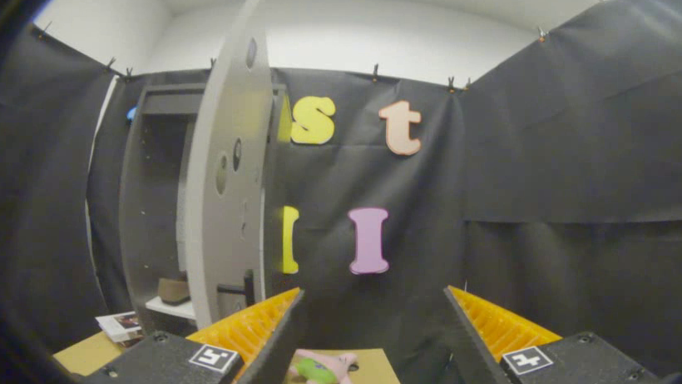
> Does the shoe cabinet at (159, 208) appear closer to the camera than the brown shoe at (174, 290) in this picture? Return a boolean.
false
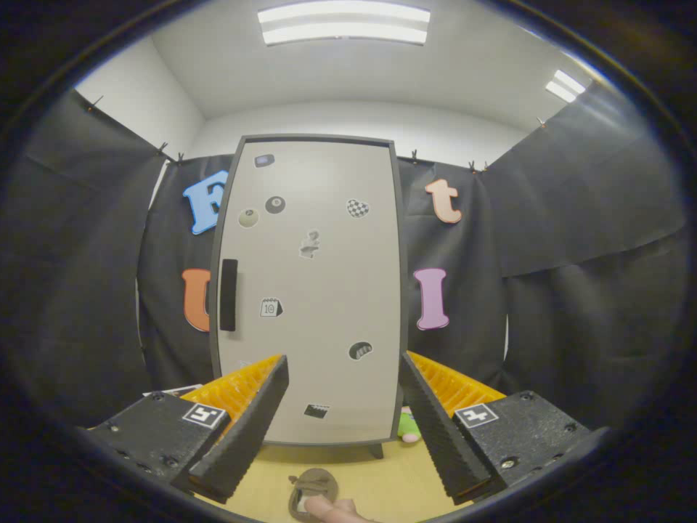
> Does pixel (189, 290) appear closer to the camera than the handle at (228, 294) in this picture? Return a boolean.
false
